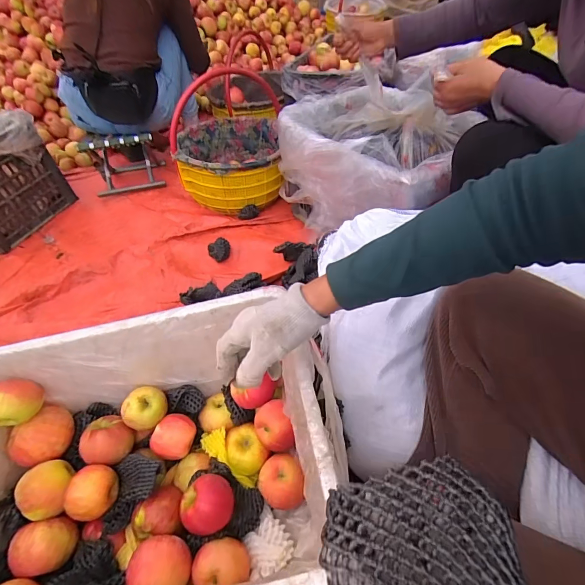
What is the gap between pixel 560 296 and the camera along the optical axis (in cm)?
39.8

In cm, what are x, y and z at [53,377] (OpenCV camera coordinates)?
(-35.6, 12.6, 53.0)

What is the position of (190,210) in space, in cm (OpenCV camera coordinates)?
(-34.8, -28.1, 122.2)

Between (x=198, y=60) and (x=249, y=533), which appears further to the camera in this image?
(x=198, y=60)

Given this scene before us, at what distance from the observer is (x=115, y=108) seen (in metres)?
1.177

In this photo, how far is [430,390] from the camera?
18.51 inches

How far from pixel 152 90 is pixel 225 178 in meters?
0.467

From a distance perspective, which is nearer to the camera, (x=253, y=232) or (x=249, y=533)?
(x=249, y=533)

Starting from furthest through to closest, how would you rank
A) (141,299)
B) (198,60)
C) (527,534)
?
(198,60)
(141,299)
(527,534)

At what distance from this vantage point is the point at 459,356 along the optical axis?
0.421 meters

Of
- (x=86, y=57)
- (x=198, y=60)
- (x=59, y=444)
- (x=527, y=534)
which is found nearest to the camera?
(x=527, y=534)

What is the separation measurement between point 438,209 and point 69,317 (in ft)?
3.010

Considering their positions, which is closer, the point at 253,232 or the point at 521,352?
the point at 521,352

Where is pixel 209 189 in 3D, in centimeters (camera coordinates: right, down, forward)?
(-25.7, -31.9, 110.5)

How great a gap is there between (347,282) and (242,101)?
4.554 feet

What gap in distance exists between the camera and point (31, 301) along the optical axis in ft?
3.107

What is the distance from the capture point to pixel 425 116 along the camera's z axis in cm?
81.7

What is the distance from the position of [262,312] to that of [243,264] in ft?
2.176

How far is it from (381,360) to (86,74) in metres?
1.197

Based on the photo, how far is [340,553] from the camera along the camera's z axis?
201mm

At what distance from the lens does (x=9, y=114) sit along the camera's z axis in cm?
113.1

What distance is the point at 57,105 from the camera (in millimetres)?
1742

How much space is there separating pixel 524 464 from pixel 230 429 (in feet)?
1.383
